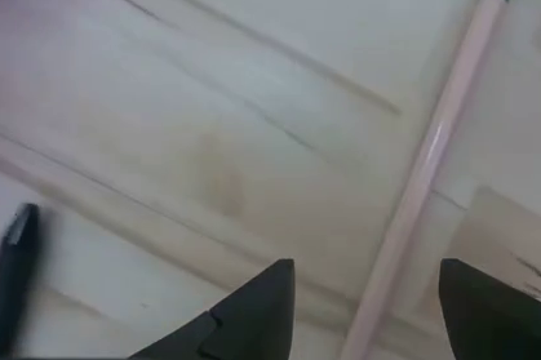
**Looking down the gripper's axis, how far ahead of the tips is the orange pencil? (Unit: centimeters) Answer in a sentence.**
Projected onto the approach axis, the distance from the fingertips to the orange pencil comes to 2.7 cm.

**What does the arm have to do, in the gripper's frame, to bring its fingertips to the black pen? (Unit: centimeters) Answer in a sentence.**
The move that takes the tool tip to the black pen, in its own frame, is 10.4 cm left, 0.6 cm down and 0.8 cm forward.

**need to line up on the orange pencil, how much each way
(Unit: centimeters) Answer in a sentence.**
Relative to where the gripper currently aims, the orange pencil lies 2.1 cm right and 2.7 cm up.

